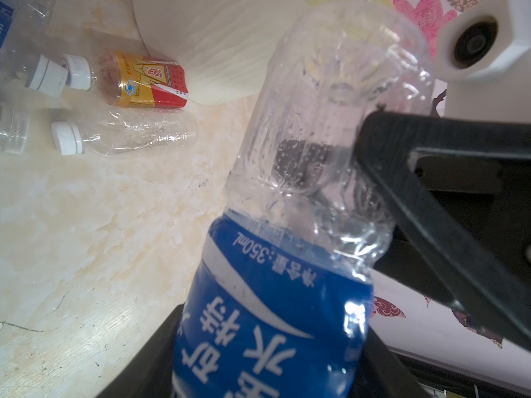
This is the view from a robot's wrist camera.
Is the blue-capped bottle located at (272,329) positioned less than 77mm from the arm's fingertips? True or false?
True
